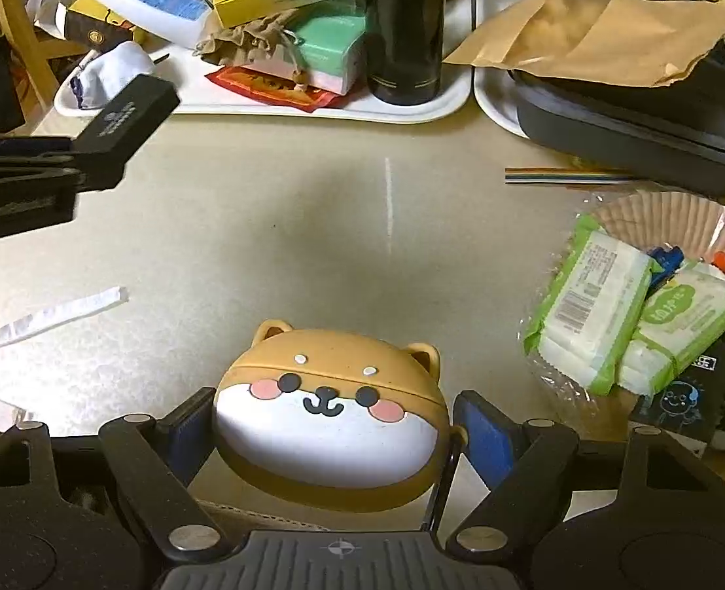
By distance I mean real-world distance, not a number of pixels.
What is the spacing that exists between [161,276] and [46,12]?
0.388 m

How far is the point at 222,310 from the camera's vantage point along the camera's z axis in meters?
0.311

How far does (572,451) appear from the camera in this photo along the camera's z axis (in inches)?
3.20

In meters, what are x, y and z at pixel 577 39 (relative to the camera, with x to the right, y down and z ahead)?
(0.147, -0.170, 0.276)

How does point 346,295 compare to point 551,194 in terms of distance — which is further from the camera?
point 551,194

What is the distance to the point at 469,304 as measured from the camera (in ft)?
1.002

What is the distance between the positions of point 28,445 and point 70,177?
111 millimetres

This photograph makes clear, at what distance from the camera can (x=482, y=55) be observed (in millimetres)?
312

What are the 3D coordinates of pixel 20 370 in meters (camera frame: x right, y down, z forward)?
(-0.248, 0.057, 0.293)

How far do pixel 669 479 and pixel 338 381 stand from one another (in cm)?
7.7

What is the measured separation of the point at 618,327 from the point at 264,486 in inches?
8.39

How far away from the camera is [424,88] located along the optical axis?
0.380 m

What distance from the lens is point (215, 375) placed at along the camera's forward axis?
28.9cm

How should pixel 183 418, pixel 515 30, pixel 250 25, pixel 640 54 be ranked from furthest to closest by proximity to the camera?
pixel 250 25 > pixel 515 30 > pixel 640 54 > pixel 183 418

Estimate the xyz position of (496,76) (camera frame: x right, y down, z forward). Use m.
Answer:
(0.124, -0.196, 0.402)

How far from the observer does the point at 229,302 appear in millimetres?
314

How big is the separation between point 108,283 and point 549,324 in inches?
11.71

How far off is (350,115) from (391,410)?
309mm

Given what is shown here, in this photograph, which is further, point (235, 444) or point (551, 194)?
point (551, 194)

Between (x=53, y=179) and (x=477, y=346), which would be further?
(x=477, y=346)

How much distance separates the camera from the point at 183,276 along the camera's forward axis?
32.6 centimetres

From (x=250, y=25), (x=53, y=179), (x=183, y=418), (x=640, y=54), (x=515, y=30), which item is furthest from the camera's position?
(x=250, y=25)

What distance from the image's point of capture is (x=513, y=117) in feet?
1.214
